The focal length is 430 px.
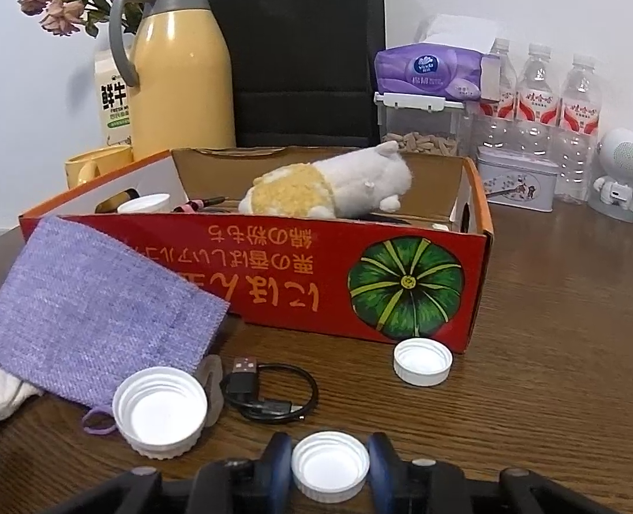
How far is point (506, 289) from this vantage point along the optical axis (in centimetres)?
29.6

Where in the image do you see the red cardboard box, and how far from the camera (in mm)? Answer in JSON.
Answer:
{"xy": [329, 283], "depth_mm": 225}

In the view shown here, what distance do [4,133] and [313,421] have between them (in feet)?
4.078

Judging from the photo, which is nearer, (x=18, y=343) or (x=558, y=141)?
(x=18, y=343)

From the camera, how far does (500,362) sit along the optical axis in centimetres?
21.7

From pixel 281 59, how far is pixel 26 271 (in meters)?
0.461

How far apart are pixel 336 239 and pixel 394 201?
0.106 m

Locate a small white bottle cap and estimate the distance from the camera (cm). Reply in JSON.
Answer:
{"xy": [329, 472], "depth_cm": 12.9}

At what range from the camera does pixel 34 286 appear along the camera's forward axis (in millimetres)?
208

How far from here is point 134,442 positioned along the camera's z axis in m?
0.150

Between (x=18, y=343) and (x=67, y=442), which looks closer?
(x=67, y=442)

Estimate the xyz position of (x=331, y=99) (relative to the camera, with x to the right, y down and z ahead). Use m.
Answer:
(0.019, -0.215, 0.554)

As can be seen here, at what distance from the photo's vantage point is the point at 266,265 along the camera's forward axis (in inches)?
9.12

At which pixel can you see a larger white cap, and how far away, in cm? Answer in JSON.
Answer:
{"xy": [160, 411], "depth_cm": 16.2}

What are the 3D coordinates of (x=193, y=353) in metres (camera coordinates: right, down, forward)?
(-0.063, 0.047, 0.208)

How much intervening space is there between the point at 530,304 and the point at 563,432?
4.97 inches

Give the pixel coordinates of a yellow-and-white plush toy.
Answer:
(329, 188)

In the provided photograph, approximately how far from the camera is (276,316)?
9.65 inches

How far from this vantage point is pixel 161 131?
49.2cm

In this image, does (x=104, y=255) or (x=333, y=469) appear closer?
(x=333, y=469)

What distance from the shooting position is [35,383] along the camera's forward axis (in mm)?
182

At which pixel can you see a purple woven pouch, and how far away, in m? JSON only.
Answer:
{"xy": [98, 317], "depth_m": 0.207}
